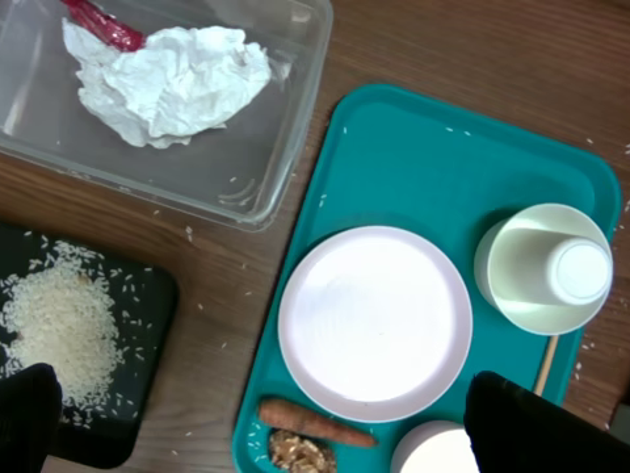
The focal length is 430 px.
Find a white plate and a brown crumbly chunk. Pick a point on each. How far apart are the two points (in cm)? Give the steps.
White plate: pixel (376, 304), depth ~ 42.0 cm
Brown crumbly chunk: pixel (299, 453), depth ~ 40.1 cm
Offset across the image ~ 15.8 cm
Depth offset = 42.0 - 40.1 = 1.9 cm
Distance = sqrt(offset across the image**2 + depth offset**2) = sqrt(15.8**2 + 1.9**2) = 15.9 cm
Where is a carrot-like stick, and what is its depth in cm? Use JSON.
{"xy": [285, 415], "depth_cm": 39.4}
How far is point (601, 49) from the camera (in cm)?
43.9
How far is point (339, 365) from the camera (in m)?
0.419
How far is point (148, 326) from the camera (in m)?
0.412
